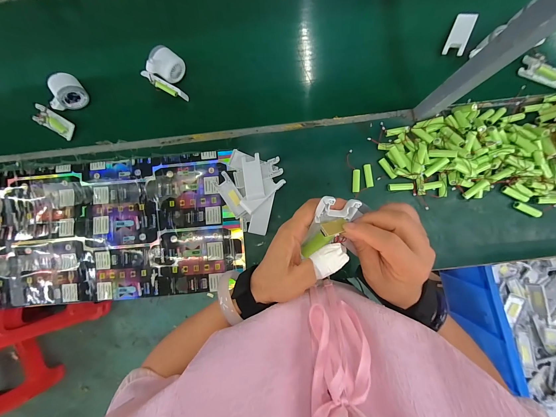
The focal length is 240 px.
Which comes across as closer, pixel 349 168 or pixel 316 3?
pixel 349 168

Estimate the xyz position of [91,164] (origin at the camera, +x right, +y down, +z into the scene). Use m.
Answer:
(-0.429, -0.101, 0.560)

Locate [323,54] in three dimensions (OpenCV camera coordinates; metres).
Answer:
(0.145, -0.484, 0.765)

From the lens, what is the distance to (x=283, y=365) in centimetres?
20.9

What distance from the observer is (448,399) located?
0.623 ft

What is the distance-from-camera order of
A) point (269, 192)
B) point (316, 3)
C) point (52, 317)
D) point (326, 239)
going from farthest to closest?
point (52, 317) → point (316, 3) → point (269, 192) → point (326, 239)

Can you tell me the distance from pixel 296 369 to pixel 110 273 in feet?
1.710

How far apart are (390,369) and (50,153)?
0.773 meters

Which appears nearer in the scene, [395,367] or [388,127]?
[395,367]

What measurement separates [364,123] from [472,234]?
328 mm

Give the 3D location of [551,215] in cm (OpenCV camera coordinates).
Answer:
(56.6, 1.4, 50.1)

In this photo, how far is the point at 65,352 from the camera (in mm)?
1280

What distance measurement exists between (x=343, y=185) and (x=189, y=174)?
0.347 meters

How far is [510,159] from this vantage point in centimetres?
48.6

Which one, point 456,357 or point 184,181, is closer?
point 456,357

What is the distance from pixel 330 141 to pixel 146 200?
440 mm

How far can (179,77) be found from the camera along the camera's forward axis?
56.6cm

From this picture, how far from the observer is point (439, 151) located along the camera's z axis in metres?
0.495

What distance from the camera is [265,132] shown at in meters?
0.549

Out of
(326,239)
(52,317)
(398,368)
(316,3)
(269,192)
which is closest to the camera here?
(398,368)

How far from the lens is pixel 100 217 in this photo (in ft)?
1.829

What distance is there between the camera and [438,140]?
49.1 centimetres

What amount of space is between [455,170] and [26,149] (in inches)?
46.53
